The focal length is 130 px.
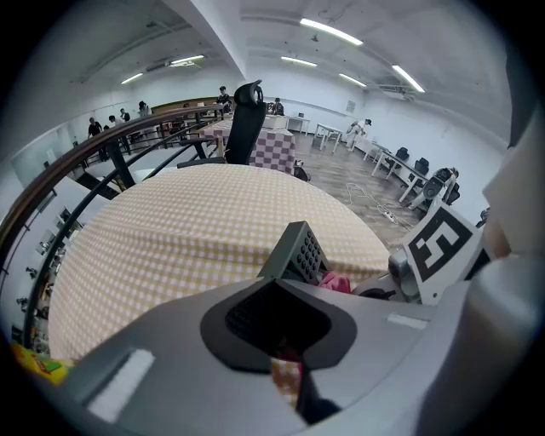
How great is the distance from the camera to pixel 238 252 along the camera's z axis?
0.237 meters

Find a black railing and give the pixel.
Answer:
(123, 172)

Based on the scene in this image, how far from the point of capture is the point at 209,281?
0.194m

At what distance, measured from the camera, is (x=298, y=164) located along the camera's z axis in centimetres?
266.2

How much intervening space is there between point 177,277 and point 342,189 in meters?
2.761

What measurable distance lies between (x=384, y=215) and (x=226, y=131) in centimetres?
280.6

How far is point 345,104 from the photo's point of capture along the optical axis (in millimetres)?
4966

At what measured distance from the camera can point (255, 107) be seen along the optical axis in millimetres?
645

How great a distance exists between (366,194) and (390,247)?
1.360m

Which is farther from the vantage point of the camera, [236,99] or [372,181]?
[372,181]

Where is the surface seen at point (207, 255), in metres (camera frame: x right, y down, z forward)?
(-0.127, 0.078, 0.226)

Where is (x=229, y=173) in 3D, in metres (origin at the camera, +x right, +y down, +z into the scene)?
(-0.164, -0.159, 0.458)

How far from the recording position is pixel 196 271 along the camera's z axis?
20.4cm

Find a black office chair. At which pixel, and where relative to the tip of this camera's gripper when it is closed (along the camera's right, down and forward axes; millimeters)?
(248, 118), offset (-169, -682, 603)

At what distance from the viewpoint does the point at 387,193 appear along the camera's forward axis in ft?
8.607

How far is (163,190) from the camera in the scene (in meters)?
0.355

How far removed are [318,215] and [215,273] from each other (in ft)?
0.956

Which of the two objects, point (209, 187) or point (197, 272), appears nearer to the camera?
point (197, 272)

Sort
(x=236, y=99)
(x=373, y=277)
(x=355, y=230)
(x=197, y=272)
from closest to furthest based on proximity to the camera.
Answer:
(x=373, y=277)
(x=197, y=272)
(x=355, y=230)
(x=236, y=99)
